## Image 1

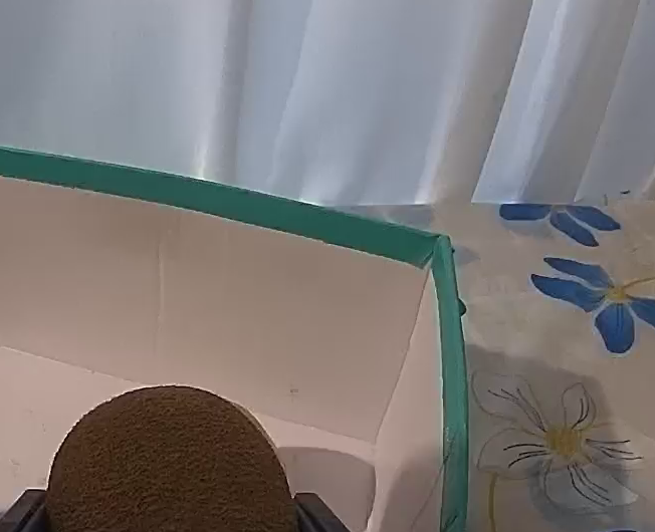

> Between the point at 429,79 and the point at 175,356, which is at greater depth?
the point at 429,79
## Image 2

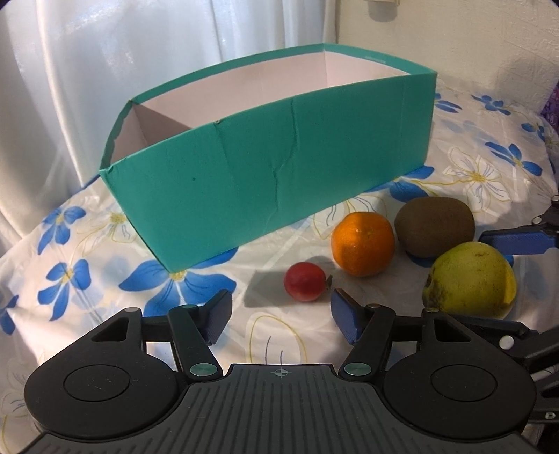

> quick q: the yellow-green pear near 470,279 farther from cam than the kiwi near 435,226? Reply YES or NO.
NO
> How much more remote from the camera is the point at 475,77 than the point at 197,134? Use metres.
0.289 m
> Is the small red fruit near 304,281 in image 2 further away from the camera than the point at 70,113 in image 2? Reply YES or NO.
NO
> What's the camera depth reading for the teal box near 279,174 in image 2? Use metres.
0.180 m
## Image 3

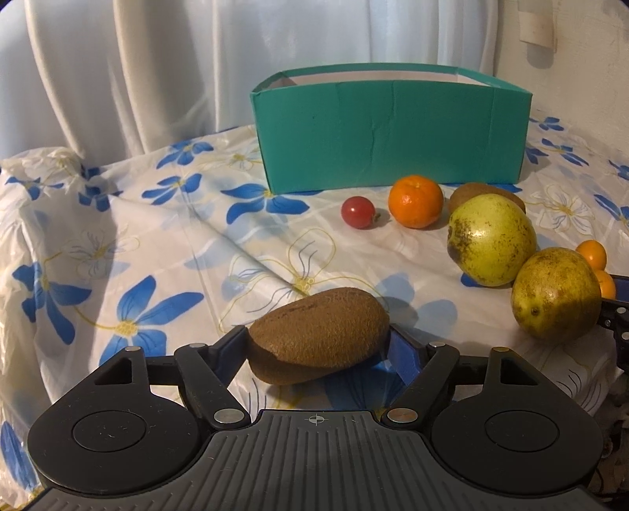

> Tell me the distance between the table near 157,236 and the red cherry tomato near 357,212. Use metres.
0.197 m
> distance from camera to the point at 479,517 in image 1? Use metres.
0.301 m
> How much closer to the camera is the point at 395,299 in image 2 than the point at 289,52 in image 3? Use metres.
0.267 m
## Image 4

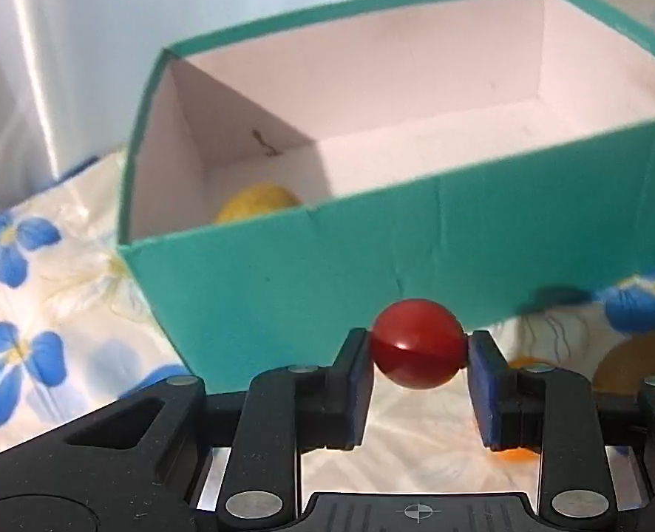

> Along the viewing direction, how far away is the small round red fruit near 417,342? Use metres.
0.131 m
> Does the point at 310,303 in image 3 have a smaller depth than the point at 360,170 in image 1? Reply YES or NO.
YES
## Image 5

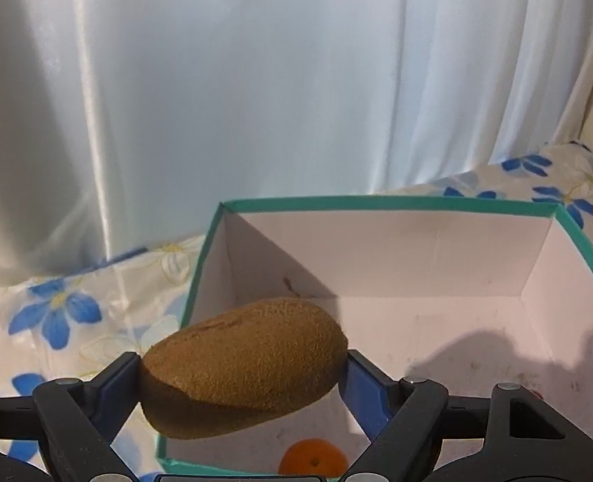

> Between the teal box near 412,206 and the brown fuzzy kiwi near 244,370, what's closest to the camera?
the brown fuzzy kiwi
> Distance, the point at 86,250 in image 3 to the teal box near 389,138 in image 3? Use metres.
0.344 m
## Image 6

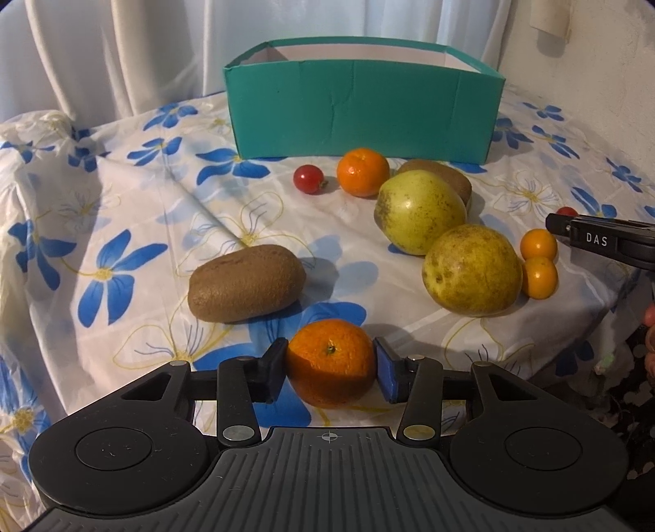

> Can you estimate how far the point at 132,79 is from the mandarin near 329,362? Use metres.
0.550 m
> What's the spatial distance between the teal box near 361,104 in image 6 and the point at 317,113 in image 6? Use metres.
0.044 m
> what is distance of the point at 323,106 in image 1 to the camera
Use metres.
0.456 m
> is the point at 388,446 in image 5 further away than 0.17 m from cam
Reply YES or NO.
NO
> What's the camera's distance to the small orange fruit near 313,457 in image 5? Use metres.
0.243 m
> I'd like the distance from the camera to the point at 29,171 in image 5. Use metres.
0.321 m
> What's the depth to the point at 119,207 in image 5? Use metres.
0.369 m
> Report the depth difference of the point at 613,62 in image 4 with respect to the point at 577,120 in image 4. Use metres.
-0.067 m
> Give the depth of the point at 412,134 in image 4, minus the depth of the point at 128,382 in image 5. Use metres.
0.289 m
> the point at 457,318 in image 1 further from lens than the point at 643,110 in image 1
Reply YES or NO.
NO
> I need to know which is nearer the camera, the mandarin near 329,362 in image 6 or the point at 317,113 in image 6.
the mandarin near 329,362 in image 6
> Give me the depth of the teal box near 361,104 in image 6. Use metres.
0.263 m
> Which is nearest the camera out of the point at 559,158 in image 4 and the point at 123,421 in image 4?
the point at 123,421 in image 4
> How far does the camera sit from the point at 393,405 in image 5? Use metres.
0.101 m
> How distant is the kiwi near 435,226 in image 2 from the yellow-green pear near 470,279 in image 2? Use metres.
0.058 m
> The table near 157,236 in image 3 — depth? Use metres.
0.268 m
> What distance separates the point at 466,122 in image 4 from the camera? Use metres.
0.404 m
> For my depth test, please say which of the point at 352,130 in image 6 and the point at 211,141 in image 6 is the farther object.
the point at 211,141 in image 6
